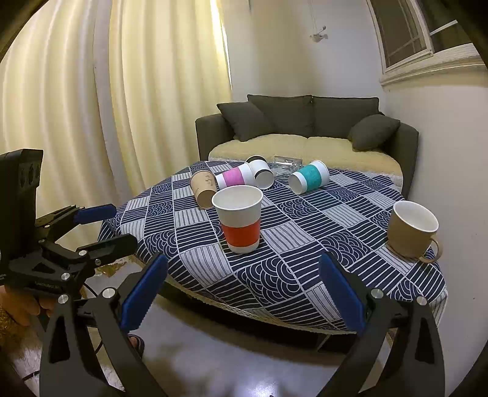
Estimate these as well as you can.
### If the only one of the pink-banded cup at 233,177 and the red-banded paper cup at 239,217 left unmoved is the one nearest the lens, is the pink-banded cup at 233,177 left unmoved?
no

### If both were the same real size, which would look bigger in the photo: the brown paper cup at 203,188 or the red-banded paper cup at 239,217?
the red-banded paper cup

